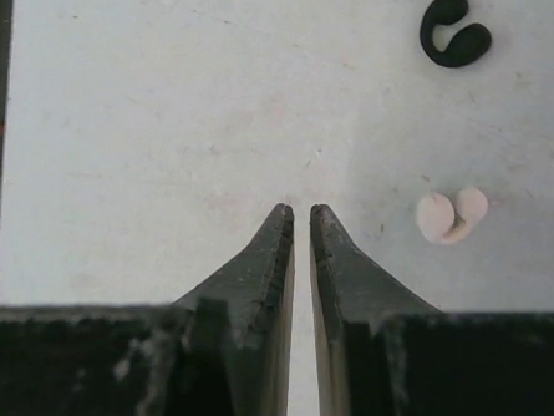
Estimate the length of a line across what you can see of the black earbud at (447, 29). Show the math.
True size: about 2.6 cm
Endpoints: (430, 4), (472, 63)
Size in pixels = sqrt((472 - 430)^2 + (63 - 4)^2) = 72 px
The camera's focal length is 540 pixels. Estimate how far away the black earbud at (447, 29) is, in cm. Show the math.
Distance = focal length * true size / size in pixels = 540 * 2.6 / 72 = 19.5 cm
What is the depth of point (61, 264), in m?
0.205
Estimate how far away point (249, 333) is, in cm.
6.9
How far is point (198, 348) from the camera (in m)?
0.042
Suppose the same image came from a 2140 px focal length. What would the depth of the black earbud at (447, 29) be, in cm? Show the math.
Distance = focal length * true size / size in pixels = 2140 * 2.6 / 72 = 77.3 cm
